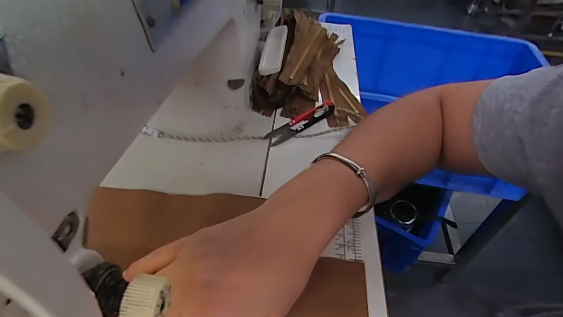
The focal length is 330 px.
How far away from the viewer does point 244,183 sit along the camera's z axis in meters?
0.326

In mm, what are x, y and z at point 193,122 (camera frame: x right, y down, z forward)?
(-94, -38, 356)

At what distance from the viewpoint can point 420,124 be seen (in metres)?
0.309

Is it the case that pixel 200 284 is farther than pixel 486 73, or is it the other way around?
pixel 486 73

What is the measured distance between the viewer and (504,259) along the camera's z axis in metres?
1.105

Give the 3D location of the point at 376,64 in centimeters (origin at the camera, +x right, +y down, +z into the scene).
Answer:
(23.2, -23.1, 80.4)

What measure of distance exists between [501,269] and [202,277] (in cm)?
127.1

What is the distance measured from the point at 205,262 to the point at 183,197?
0.124 metres

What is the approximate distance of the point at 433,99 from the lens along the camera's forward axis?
0.327 m

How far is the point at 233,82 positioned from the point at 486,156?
24.4 cm

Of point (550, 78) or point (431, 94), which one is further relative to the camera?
point (431, 94)

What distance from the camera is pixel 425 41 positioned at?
0.785m

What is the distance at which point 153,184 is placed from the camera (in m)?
0.324

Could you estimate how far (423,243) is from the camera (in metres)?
0.772

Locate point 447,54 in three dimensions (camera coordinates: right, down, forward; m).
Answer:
(0.417, -0.260, 0.817)

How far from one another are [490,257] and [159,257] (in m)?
1.241

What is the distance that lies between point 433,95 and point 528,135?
0.103 m

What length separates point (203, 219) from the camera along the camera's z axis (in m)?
0.298

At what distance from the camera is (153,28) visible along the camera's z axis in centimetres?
15.0

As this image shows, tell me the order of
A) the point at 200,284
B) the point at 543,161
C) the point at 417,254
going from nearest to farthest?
1. the point at 200,284
2. the point at 543,161
3. the point at 417,254

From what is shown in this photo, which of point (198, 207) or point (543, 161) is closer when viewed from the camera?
point (543, 161)

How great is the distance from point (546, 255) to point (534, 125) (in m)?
1.127

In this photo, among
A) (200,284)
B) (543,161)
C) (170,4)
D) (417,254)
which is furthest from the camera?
(417,254)
